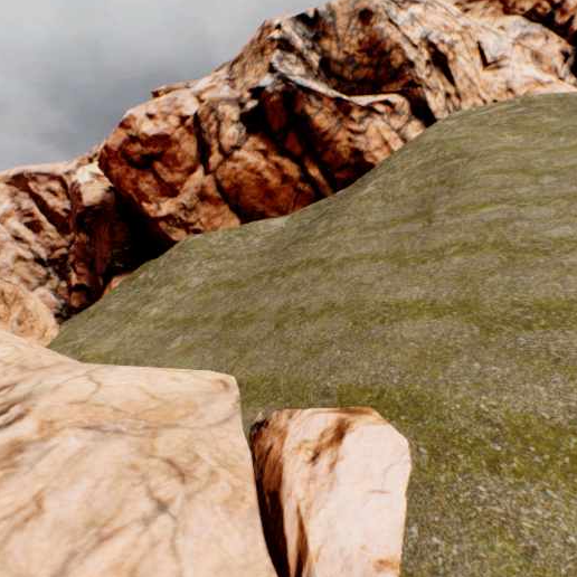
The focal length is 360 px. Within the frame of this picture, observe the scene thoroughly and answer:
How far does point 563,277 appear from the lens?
7316 mm

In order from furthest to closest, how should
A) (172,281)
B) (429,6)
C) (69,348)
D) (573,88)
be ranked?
1. (573,88)
2. (429,6)
3. (172,281)
4. (69,348)

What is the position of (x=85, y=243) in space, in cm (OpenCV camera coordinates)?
(-1979, -440, 3585)

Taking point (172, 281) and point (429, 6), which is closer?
point (172, 281)

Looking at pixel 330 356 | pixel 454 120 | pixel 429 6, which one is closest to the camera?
pixel 330 356

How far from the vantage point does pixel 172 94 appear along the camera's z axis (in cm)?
2920

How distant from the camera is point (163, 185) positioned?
29.3 m

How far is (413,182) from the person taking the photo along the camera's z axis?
17.5 metres

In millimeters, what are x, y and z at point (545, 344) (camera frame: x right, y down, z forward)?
(4348, 957, 5882)

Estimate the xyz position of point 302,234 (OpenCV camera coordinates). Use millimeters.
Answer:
(799, -2943, 19534)

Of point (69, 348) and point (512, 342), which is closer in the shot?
point (512, 342)

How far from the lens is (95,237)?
3442 centimetres

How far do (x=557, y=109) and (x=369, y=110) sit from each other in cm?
1099

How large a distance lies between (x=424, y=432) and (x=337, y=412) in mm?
1458

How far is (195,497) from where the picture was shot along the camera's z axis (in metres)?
5.57

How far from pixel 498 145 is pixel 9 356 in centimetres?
2231

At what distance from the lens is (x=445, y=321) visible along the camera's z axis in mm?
7548

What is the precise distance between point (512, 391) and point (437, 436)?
1419 mm

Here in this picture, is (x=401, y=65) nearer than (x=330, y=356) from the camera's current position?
No

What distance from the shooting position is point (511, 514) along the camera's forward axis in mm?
3875

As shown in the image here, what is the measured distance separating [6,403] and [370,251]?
11.1m

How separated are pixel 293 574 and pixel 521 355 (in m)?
4.81

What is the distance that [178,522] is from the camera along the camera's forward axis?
5.06m
